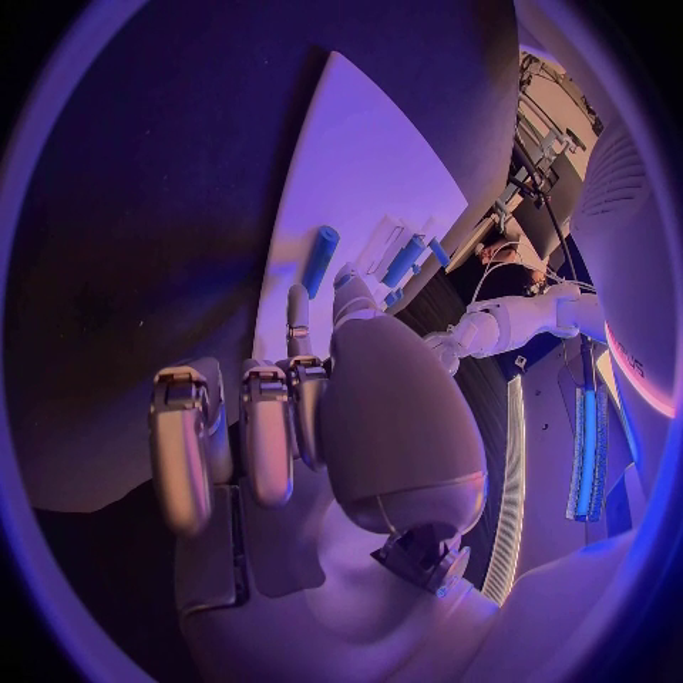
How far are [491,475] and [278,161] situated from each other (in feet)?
7.857

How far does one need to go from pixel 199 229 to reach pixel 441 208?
0.917 feet

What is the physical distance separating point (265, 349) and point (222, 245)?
0.396ft

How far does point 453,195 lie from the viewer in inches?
8.38

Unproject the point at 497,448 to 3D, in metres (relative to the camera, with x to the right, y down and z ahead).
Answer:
(1.848, 0.989, 1.609)

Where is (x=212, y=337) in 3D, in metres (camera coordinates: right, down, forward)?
(-0.096, -0.002, 0.131)

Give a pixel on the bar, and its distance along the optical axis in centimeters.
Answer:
(319, 259), 12.3 centimeters

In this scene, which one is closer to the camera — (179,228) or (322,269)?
(179,228)

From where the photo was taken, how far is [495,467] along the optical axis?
1.481m

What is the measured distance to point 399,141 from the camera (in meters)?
0.098

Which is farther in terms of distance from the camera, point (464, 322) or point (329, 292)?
point (464, 322)

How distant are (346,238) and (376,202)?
0.110ft

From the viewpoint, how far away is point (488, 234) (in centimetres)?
133.4

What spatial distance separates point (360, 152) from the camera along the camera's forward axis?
0.090 m

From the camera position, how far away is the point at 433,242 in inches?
10.75

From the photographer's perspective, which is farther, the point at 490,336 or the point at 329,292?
the point at 490,336

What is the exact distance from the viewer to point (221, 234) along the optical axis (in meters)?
0.082

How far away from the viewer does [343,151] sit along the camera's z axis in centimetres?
8.4
